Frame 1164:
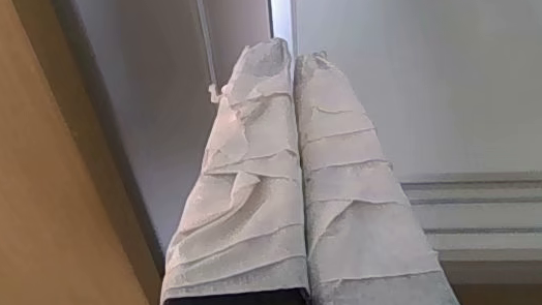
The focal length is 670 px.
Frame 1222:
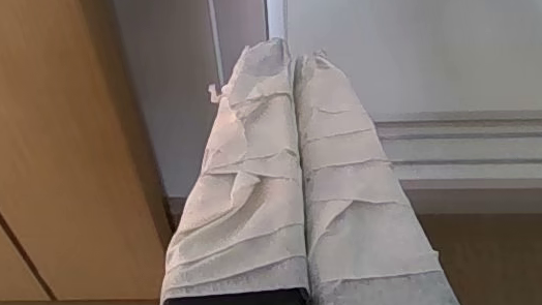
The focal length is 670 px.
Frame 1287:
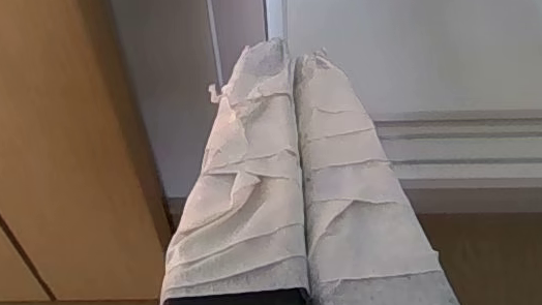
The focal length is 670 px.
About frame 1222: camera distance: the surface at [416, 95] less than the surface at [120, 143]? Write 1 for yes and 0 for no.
0
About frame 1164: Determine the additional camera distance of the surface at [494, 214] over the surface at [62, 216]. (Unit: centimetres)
35.8 cm.
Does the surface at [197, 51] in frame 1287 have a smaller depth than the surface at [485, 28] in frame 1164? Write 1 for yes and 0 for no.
1
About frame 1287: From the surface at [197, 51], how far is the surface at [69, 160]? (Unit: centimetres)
16.1 cm.
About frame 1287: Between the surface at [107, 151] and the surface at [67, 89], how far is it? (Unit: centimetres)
8.6 cm.
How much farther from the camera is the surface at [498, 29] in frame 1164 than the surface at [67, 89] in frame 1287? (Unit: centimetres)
47.8 cm.
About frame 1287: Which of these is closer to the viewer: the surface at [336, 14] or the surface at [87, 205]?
The surface at [87, 205].
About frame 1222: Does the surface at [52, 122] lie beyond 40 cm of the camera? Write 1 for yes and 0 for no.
1
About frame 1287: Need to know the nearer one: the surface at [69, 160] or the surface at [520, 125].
The surface at [69, 160].
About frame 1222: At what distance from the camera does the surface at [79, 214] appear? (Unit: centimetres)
67.5 cm.
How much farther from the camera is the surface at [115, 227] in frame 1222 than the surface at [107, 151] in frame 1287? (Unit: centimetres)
11.6 cm.
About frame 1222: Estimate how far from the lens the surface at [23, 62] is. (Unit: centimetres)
48.9 cm.
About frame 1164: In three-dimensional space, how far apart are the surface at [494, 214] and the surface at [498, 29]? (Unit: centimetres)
30.0 cm.
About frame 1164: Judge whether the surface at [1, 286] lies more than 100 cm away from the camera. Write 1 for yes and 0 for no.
0
